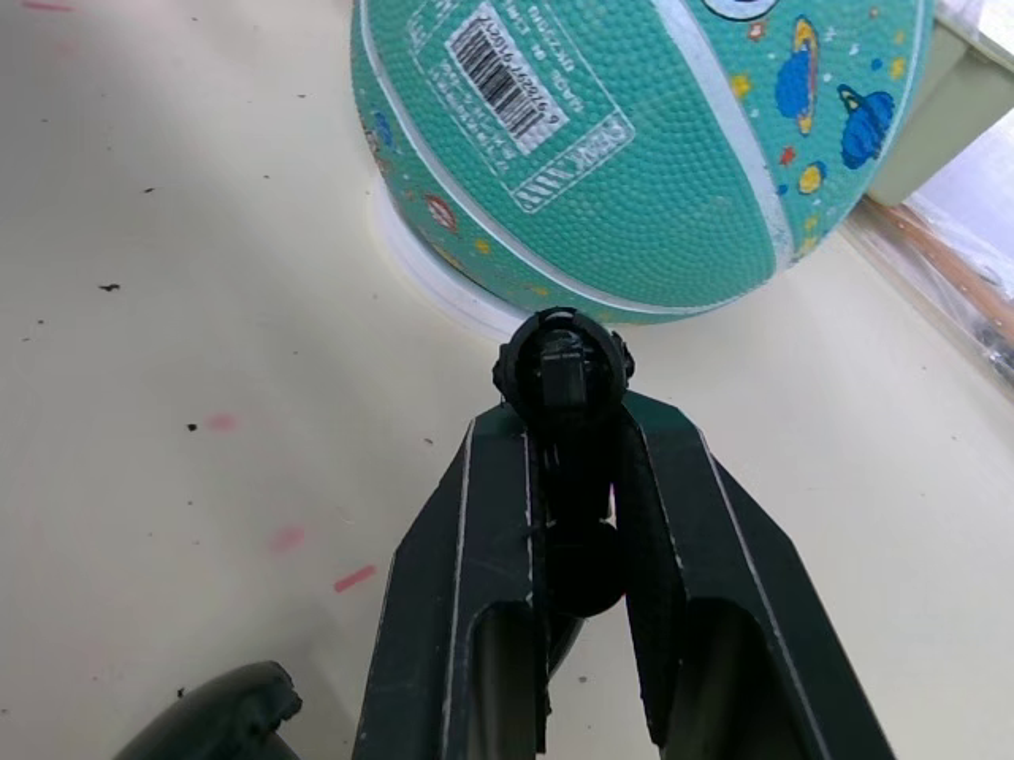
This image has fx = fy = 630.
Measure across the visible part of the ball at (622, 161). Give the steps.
Physical size ~ 13.1 cm
Edge pixels: (377, 161), (878, 161)
Size in the image = 878 - 377 = 501 px
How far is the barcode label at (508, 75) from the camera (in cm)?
13.3
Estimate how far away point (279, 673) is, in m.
0.12
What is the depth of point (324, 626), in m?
0.13
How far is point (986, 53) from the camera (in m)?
0.36
